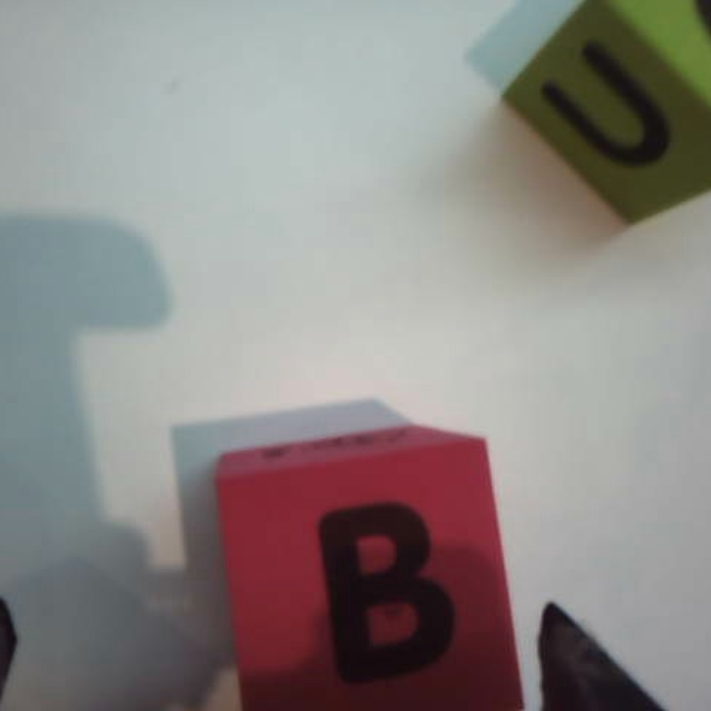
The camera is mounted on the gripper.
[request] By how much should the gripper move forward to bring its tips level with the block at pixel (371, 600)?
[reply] 2 cm.
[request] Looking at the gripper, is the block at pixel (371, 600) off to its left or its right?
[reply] Right.
